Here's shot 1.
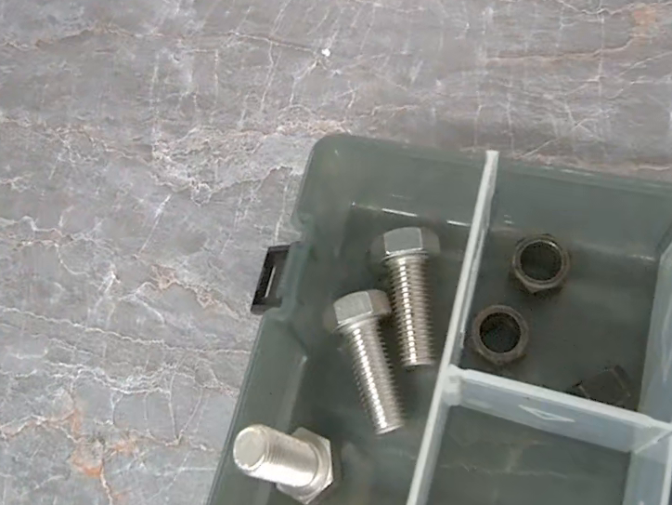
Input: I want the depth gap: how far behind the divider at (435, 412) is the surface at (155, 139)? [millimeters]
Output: The gap is 125 millimeters.
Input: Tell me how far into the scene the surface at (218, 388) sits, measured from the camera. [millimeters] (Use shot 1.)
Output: 266 millimeters from the camera.
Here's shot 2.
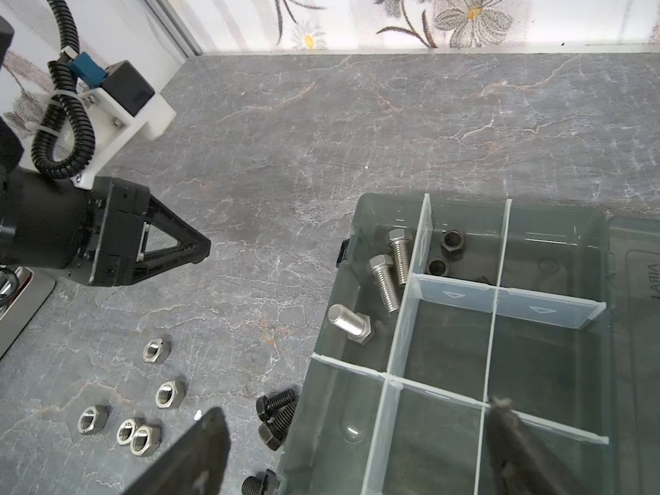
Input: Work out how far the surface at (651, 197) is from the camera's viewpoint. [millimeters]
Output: The surface at (651, 197) sits about 253 millimeters away.
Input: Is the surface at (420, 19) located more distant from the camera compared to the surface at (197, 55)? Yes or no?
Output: no
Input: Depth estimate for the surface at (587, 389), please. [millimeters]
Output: It's 214 millimeters away.
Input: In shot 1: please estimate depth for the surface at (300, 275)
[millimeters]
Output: Close to 229 millimeters.
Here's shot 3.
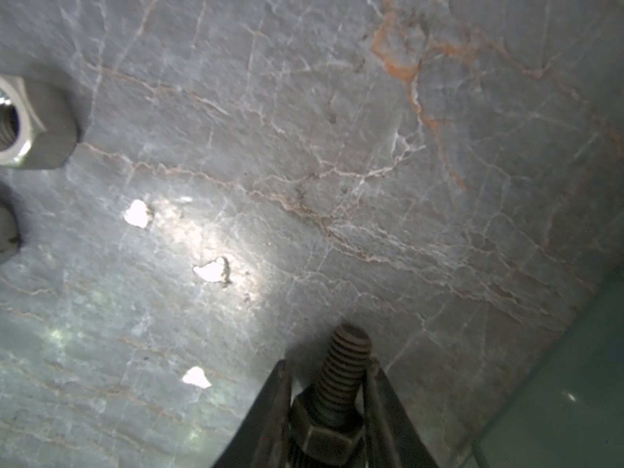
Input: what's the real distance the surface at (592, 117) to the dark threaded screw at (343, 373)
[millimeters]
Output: Roughly 103 millimeters in a straight line.
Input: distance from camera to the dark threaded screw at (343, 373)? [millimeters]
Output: Roughly 85 millimeters.
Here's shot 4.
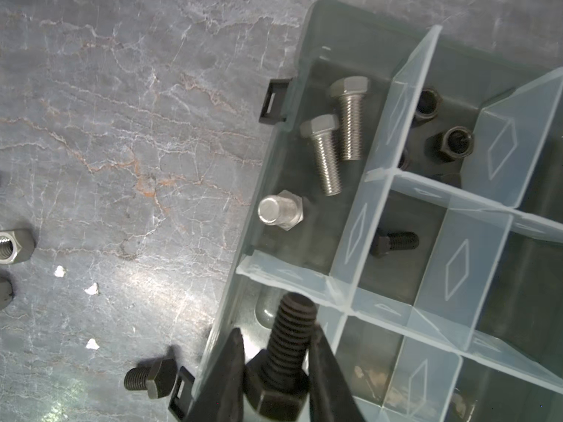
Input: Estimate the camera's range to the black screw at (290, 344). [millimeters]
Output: Its depth is about 85 millimeters.
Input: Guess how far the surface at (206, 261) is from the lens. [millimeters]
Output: It's roughly 190 millimeters from the lens.
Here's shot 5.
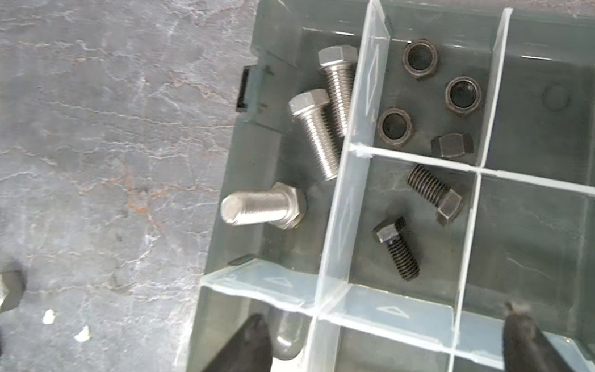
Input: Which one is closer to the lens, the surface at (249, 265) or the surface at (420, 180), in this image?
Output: The surface at (420, 180) is closer.
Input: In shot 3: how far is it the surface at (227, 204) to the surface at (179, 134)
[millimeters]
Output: That's roughly 24 millimeters.
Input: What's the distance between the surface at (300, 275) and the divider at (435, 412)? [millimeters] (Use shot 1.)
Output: About 67 millimeters apart.
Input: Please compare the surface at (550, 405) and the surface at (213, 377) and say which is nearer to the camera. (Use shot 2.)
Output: The surface at (550, 405).
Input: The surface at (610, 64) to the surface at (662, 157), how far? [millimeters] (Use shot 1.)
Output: Best guess: 46 millimeters.
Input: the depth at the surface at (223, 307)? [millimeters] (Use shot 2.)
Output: Approximately 372 millimeters.
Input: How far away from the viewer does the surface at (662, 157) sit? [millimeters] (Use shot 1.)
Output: Roughly 267 millimeters.
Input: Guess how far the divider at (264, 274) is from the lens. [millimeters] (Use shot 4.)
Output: I'd estimate 138 millimeters.
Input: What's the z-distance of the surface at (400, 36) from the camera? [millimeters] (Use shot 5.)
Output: 210 millimeters, roughly.
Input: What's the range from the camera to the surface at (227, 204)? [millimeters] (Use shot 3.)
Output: Looks like 86 millimeters.
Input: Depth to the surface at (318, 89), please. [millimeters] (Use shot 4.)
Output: Close to 179 millimeters.
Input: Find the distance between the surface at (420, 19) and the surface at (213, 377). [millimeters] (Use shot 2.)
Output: Roughly 508 millimeters.
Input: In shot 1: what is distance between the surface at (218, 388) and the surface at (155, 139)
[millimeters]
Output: About 128 millimeters apart.
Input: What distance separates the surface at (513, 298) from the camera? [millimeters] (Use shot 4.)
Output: It's roughly 183 millimeters from the lens.
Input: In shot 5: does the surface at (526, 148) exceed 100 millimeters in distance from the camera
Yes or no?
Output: yes
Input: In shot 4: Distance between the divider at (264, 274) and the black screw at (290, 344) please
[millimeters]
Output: Roughly 55 millimeters in a straight line.
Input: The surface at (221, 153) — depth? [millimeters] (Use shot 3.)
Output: Approximately 83 millimeters.
